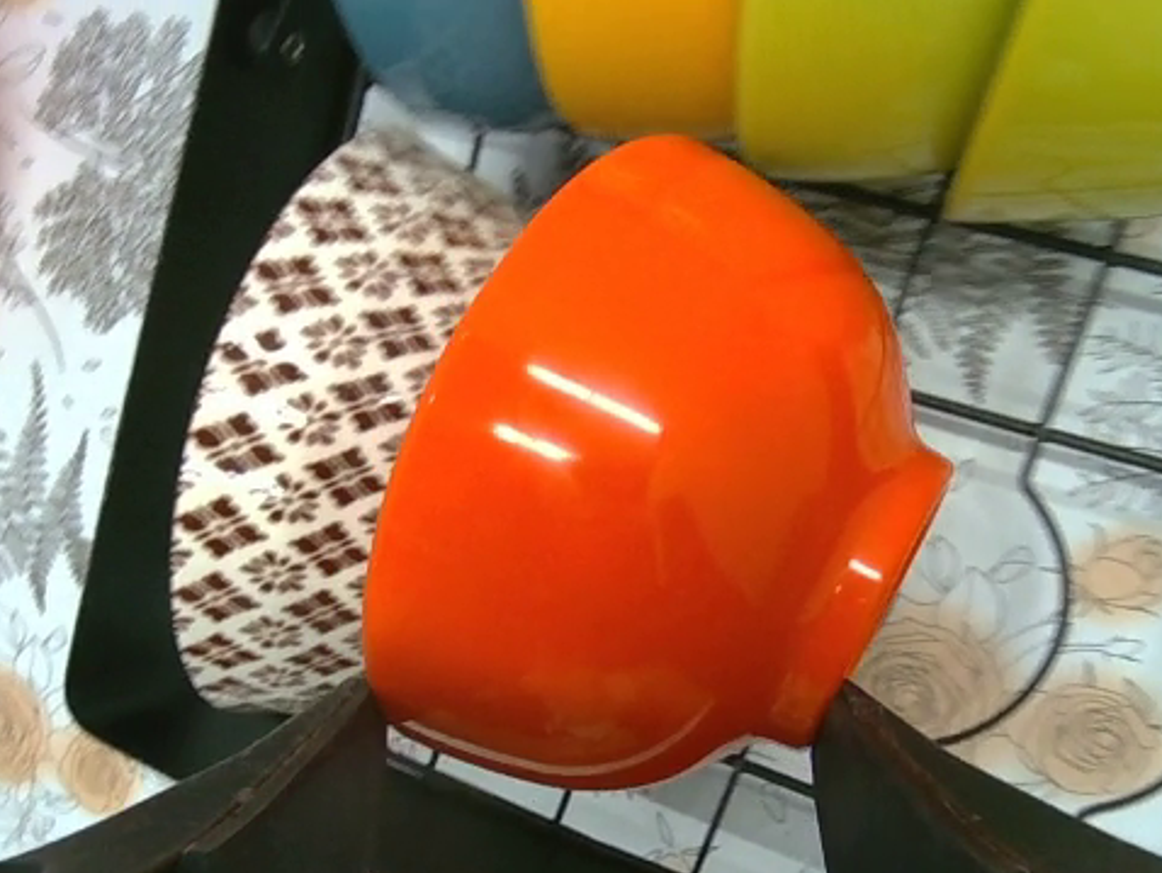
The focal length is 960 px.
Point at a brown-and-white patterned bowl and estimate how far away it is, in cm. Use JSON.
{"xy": [380, 251], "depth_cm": 14.5}
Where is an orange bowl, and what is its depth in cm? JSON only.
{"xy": [667, 489], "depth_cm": 11.3}
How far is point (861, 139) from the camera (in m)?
0.146
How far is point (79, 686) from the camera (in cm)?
20.8
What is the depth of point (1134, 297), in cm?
20.9
